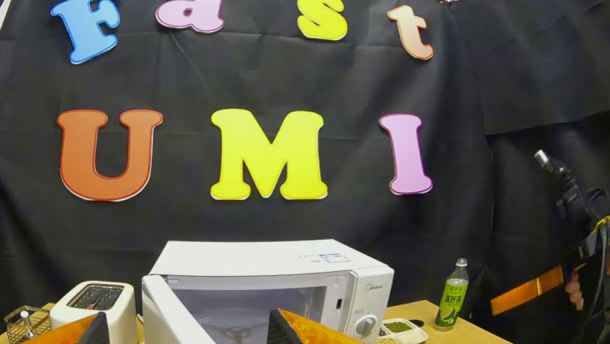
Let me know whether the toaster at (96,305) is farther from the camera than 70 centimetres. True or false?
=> false
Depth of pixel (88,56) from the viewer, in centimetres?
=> 77.1 centimetres
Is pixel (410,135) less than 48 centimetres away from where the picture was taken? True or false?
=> false
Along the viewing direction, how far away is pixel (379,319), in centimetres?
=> 51.2 centimetres
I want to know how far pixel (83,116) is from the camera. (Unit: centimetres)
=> 74.9 centimetres
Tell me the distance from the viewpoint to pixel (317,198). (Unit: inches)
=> 36.8 inches
